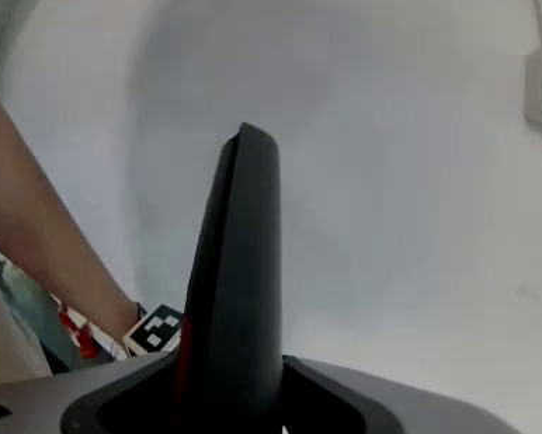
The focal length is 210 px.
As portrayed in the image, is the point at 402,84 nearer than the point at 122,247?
Yes

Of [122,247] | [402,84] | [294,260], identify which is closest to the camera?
[402,84]

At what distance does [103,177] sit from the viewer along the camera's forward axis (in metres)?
0.450

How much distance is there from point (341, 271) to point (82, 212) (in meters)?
0.727

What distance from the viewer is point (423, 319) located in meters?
0.286

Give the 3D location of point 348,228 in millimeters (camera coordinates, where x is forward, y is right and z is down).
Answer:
(301, 111, 14)

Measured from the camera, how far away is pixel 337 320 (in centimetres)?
34.0

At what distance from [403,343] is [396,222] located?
0.217 metres

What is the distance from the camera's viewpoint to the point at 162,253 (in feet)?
1.448

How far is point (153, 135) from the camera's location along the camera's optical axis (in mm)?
368

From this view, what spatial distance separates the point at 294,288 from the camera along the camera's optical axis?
35.4cm

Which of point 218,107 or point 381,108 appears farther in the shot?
point 218,107

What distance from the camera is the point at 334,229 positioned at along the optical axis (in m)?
0.309

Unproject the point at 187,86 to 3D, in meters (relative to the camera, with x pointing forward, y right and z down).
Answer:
(0.322, -0.132, -0.225)

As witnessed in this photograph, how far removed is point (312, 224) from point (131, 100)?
42.8 cm

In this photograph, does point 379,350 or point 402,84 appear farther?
point 379,350

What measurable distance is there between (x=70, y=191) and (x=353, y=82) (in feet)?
2.541

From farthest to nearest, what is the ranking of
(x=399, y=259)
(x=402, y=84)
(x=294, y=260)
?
(x=294, y=260) > (x=399, y=259) > (x=402, y=84)

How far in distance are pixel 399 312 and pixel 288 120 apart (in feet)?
1.094

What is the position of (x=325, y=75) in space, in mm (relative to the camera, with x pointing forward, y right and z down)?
(260, 73, -185)

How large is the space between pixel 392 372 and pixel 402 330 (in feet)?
0.371

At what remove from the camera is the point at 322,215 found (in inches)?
12.21

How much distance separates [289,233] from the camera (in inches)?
13.08
